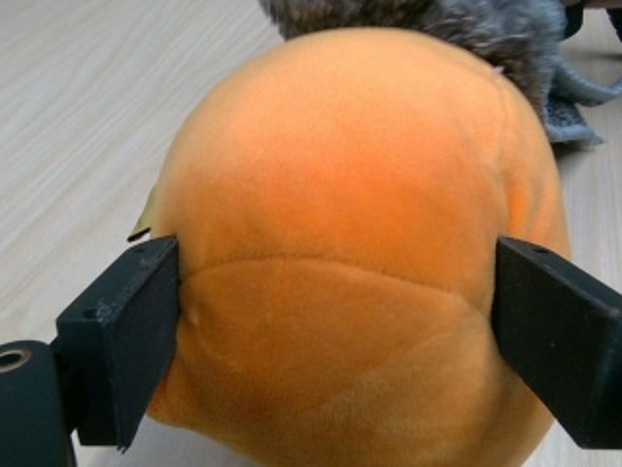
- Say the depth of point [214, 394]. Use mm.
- 83mm.
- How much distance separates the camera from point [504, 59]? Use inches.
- 5.3in.
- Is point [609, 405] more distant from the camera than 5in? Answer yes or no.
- No.
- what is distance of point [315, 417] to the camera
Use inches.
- 3.2in.
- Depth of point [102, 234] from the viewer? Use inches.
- 7.8in.
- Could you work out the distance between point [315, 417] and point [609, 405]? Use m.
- 0.048m.
